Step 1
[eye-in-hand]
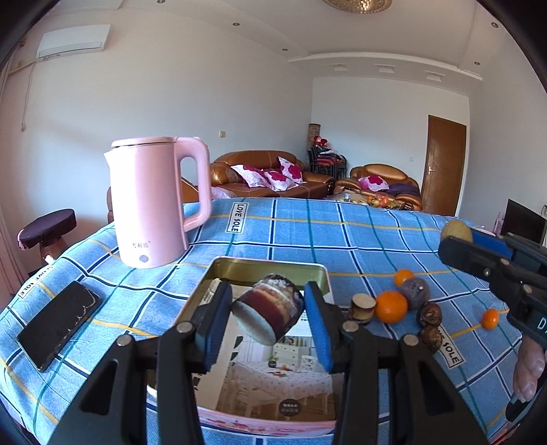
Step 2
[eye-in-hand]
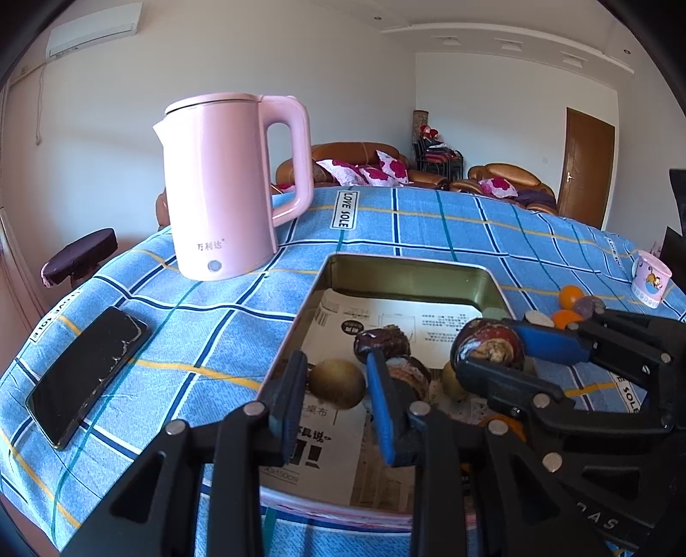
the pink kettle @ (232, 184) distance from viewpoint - 25cm.
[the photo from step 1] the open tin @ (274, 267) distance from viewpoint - 27cm.
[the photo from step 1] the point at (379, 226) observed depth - 44cm.
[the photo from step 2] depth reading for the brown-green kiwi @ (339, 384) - 11cm.
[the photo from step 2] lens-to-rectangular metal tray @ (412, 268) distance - 23cm.
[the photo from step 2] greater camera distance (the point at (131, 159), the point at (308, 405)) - The point at (131, 159).
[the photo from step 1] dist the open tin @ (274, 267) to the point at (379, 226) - 31cm.
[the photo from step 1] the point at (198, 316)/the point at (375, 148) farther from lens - The point at (375, 148).
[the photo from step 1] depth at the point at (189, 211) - 48cm.
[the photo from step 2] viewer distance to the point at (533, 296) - 25cm.
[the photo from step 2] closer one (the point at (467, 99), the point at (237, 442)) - The point at (237, 442).
